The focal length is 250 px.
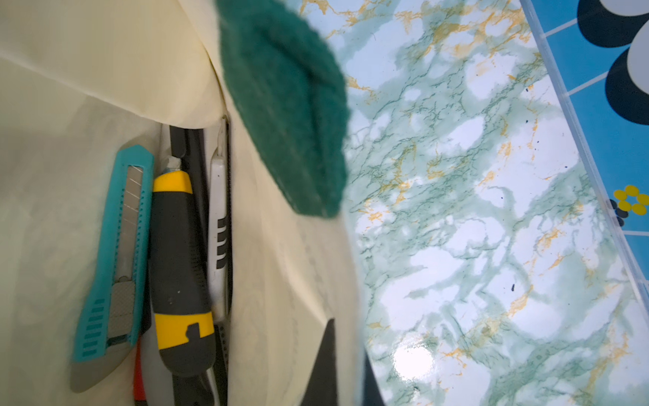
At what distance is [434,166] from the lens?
9.68 inches

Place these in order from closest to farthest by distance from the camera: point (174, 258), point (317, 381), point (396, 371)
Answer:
point (317, 381) < point (174, 258) < point (396, 371)

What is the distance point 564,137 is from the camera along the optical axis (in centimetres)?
25.2

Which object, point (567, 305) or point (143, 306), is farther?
point (567, 305)

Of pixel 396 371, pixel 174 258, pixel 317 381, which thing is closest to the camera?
pixel 317 381

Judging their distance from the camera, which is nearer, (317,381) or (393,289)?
(317,381)

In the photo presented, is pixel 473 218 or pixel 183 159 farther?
pixel 473 218

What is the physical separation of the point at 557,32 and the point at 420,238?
0.30m

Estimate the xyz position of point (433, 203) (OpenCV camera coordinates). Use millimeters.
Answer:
(108, 0, 245)

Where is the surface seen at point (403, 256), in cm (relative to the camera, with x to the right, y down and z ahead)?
(7.7, 4.8, 24.3)

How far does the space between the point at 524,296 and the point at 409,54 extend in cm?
25.4

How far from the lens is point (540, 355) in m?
0.25

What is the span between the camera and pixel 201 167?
0.19 metres

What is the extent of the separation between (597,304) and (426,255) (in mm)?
184

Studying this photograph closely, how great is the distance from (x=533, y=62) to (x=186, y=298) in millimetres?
384

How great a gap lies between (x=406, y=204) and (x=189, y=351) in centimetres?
20.7

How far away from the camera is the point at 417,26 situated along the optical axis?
249 millimetres

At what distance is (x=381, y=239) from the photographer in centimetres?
24.2

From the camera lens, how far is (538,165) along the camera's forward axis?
0.822 feet

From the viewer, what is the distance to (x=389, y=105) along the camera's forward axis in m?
0.25

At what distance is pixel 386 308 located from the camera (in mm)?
241

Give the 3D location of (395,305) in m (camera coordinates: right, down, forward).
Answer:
(0.068, 0.090, 0.242)

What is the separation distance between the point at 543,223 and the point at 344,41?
267mm
